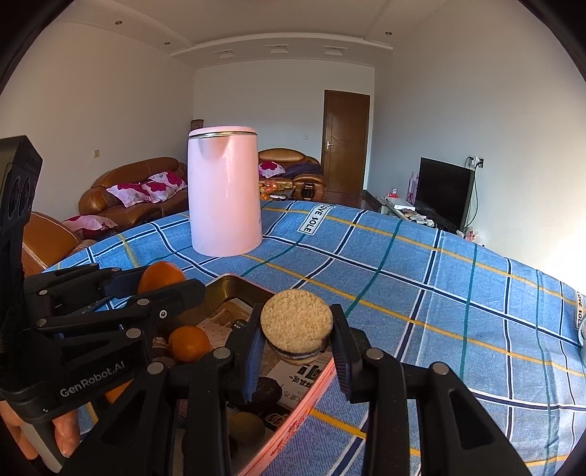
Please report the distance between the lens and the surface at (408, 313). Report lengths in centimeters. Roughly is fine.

25 centimeters

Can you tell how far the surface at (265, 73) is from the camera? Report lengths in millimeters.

3207 millimeters

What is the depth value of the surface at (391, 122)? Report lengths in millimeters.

2748 millimeters

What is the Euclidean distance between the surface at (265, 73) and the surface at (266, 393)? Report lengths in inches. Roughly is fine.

183 inches

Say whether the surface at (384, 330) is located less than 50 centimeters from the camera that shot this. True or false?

True

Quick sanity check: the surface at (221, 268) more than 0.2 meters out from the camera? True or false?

True

